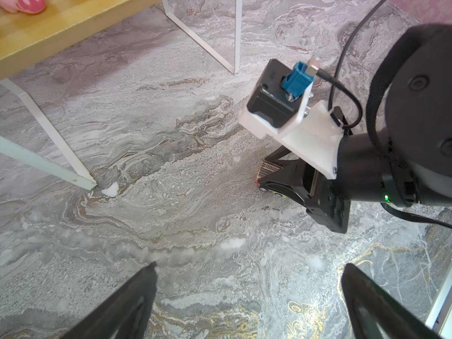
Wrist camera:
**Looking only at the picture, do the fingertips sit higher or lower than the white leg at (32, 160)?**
Lower.

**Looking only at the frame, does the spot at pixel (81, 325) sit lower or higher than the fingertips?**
Lower.

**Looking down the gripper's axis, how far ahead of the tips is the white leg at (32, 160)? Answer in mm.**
About 102 mm.

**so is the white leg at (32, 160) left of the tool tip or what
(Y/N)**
Y.

